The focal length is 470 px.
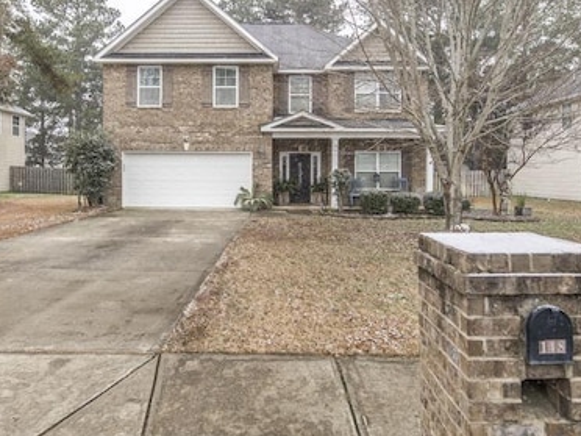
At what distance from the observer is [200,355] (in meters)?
3.81

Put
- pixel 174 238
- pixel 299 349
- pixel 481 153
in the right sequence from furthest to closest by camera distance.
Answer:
pixel 481 153
pixel 174 238
pixel 299 349

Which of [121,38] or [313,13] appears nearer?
[313,13]

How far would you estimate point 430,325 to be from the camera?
2333mm

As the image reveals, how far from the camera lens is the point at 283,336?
13.9 feet

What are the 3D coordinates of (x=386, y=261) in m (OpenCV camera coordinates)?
(1.51, 0.66, 7.63)

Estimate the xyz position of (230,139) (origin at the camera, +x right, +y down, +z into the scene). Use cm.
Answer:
(-197, -258, 1520)

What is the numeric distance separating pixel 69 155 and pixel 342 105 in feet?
29.9

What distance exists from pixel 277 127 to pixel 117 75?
5.55m

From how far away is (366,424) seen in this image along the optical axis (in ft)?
9.34

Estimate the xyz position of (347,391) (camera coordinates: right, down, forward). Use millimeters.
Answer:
(370, 1125, 3259)

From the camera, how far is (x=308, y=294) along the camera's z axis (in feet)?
18.4

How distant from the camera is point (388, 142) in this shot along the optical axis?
51.6ft

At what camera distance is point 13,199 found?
1966cm

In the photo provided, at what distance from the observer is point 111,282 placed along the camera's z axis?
6.06 metres

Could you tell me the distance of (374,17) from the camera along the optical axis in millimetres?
6893

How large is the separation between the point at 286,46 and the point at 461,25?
11716 millimetres

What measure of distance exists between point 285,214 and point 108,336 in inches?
400

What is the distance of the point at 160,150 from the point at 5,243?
697cm

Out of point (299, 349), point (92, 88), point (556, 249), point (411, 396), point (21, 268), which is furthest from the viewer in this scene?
point (92, 88)

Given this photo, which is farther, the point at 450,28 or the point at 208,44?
the point at 208,44

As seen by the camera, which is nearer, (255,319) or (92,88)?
(255,319)

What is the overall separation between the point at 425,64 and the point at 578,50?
239cm
